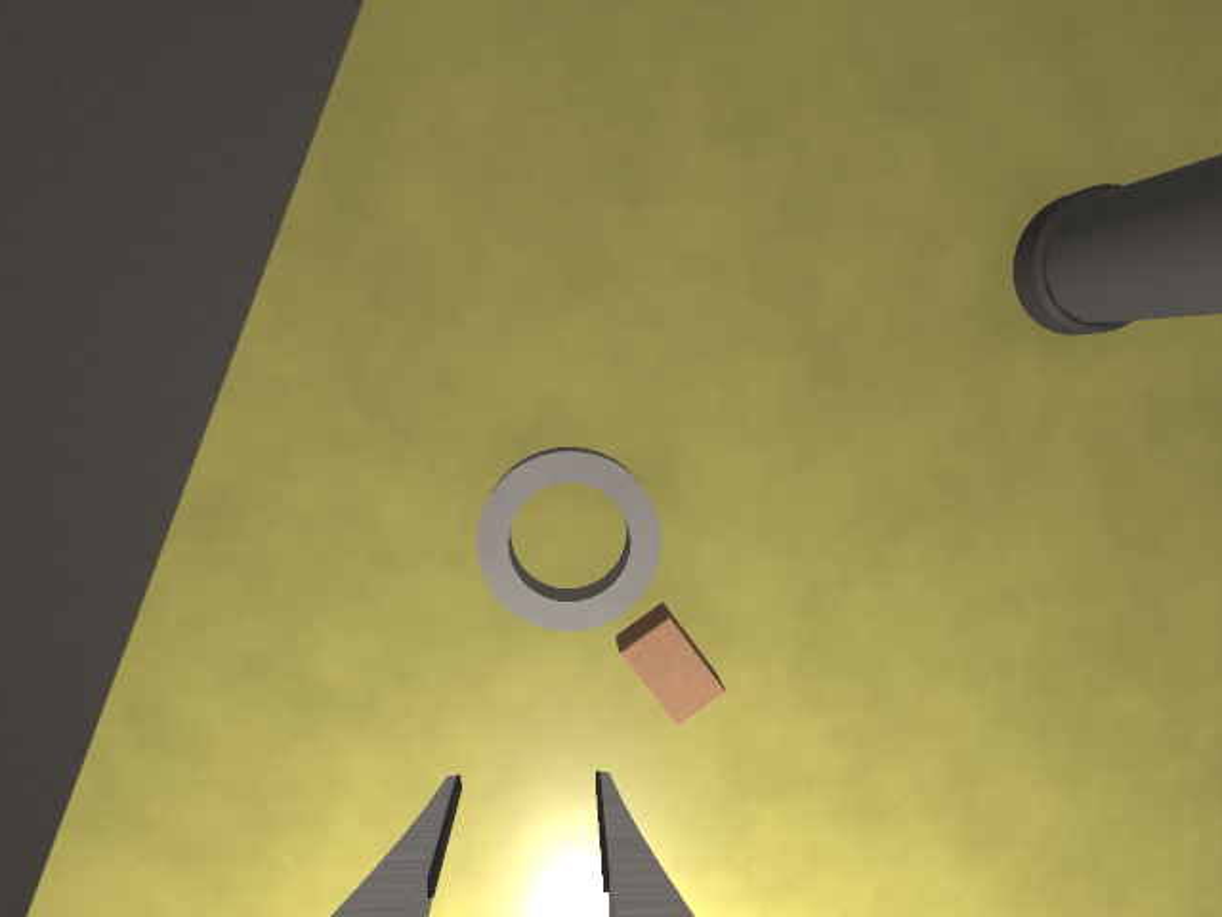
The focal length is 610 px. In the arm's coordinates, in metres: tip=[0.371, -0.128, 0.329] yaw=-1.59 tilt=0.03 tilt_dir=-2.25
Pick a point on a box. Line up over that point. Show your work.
Box: pixel (669, 663)
Spot straight below the gripper: (543, 524)
Offset right in the picture ≈ 0.080 m
Offset up in the picture ≈ -0.085 m
Picture right, in the arm's axes = (cos(yaw), sin(yaw)) = (cos(-1.59), sin(-1.59)) = (-0.019, -1.000)
Picture up, in the arm's axes = (-sin(yaw), cos(yaw)) = (1.000, -0.019)
Move = offset right · picture right + offset up · picture up = 0.080 · (-0.019, -1.000) + (-0.085) · (1.000, -0.019) = (-0.087, -0.078) m
Goal = tip + move = (0.371, -0.128) + (-0.087, -0.078) = (0.284, -0.206) m
Length of the move = √((-0.087)² + (-0.078)²) = 0.117 m
Lined up before moving (within 0.02 m)? 0.117 ≥ 0.02, so no
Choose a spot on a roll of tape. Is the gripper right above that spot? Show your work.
Roll of tape: pixel (583, 598)
Spot straight below the gripper: (543, 524)
Offset right in the picture ≈ 0.025 m
Offset up in the picture ≈ -0.043 m
Picture right, in the arm's axes = (cos(yaw), sin(yaw)) = (cos(-1.59), sin(-1.59)) = (-0.019, -1.000)
Picture up, in the arm's axes = (-sin(yaw), cos(yaw)) = (1.000, -0.019)
Move = offset right · picture right + offset up · picture up = 0.025 · (-0.019, -1.000) + (-0.043) · (1.000, -0.019) = (-0.043, -0.024) m
Goal = tip + move = (0.371, -0.128) + (-0.043, -0.024) = (0.328, -0.152) m
Length of the move = √((-0.043)² + (-0.024)²) = 0.049 m
Lined up (within 0.02 m)? 0.049 ≥ 0.02, so no
